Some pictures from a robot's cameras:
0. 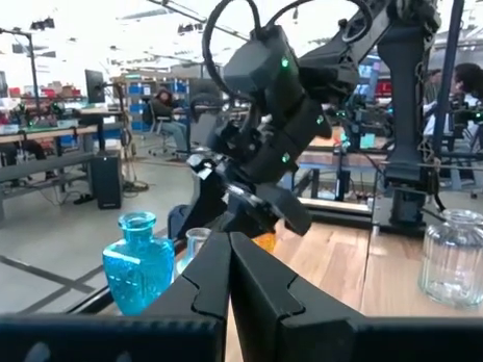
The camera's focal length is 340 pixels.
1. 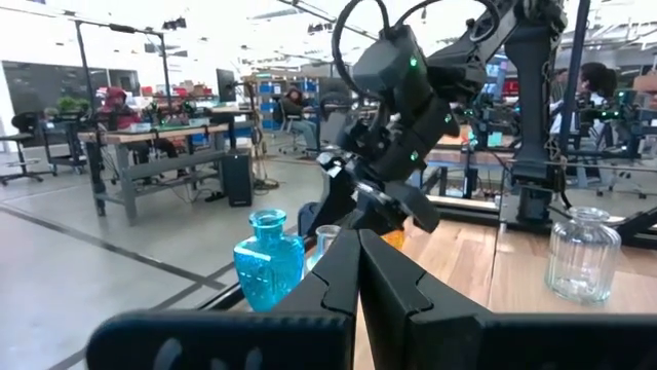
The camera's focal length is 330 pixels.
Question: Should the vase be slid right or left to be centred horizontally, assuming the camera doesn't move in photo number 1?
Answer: left

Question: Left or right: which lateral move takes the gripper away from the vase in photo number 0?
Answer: left

